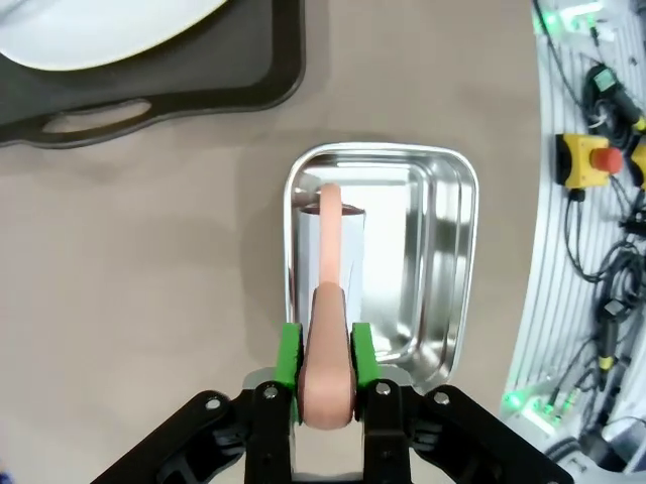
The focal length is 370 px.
more remote of the spot at pixel (92, 87) and the pink handle seen at (329, 304): The spot at pixel (92, 87).
estimated depth of the spot at pixel (168, 35): 19.2 centimeters.
depth at the spot at pixel (498, 116): 27.9 centimeters.
the spot at pixel (290, 53) vs the spot at pixel (327, 399) farther: The spot at pixel (290, 53).
the spot at pixel (123, 428) range from camera: 27.4 centimeters.
the spot at pixel (123, 207) distance from lens: 23.5 centimeters.
estimated 3D distance, the pink handle seen at (329, 304) to the spot at pixel (290, 53): 16.5 centimeters.
